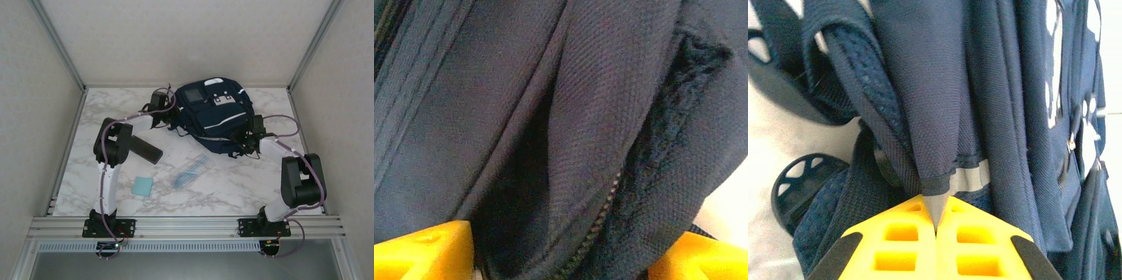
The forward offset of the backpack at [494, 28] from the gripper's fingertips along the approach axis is 0.009m.
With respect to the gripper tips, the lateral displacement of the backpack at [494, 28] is 0.015m left.
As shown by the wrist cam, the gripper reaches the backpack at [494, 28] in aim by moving up.
